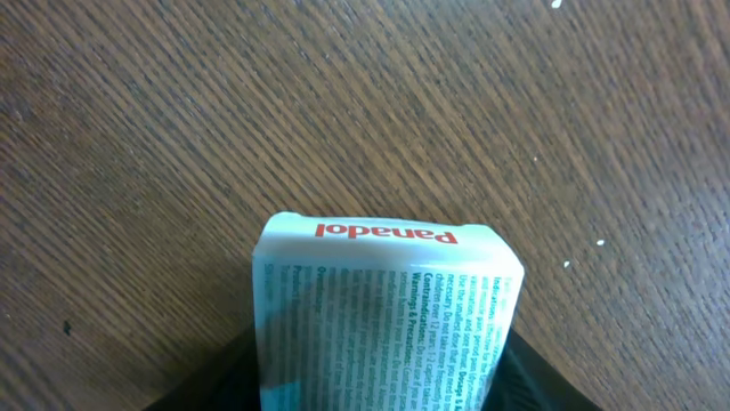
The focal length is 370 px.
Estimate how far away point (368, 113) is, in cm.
8.7
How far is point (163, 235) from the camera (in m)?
0.096
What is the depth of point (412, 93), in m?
0.086
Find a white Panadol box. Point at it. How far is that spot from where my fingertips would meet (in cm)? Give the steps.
Where the fingertips would meet: pixel (360, 340), depth ≈ 9.5 cm
White Panadol box: pixel (386, 292), depth ≈ 6.5 cm
Forward = object depth − fingertip depth = 6.5 − 9.5 = -3.0 cm
Right of the fingertips ≈ 0.4 cm
Down from the fingertips ≈ -1.9 cm
Straight-line distance = √(forward² + right² + down²) = √((-3.0)² + 0.4² + (-1.9)²) = 3.6 cm
